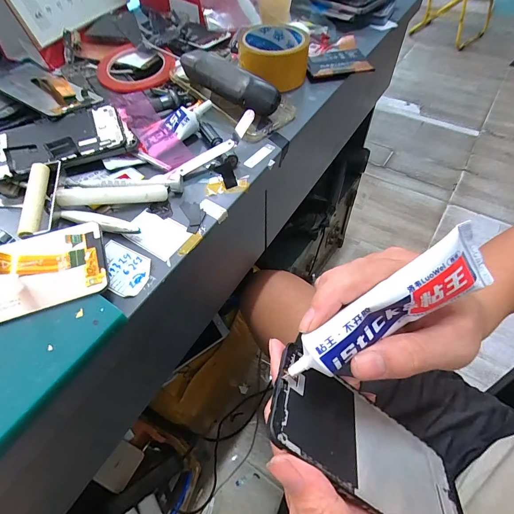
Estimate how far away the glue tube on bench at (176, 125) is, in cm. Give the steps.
Opposite edges: (143, 148), (211, 104)
Actual size: about 9.4 cm
Size in pixels = sqrt((211 - 143)^2 + (148 - 104)^2) = 81 px
Focal length: about 320 px
Depth = focal length * actual size / size in pixels = 320 * 9.4 / 81 = 37.1 cm
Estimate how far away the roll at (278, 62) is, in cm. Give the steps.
Opposite edges: (238, 58), (307, 58)
Actual size: about 9.7 cm
Size in pixels = 307 - 238 = 69 px
Depth = focal length * actual size / size in pixels = 320 * 9.7 / 69 = 45.0 cm
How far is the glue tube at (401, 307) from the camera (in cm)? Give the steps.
Opposite edges: (287, 370), (479, 250)
Actual size: about 13.0 cm
Size in pixels = sqrt((479 - 287)^2 + (370 - 250)^2) = 226 px
Depth = focal length * actual size / size in pixels = 320 * 13.0 / 226 = 18.4 cm
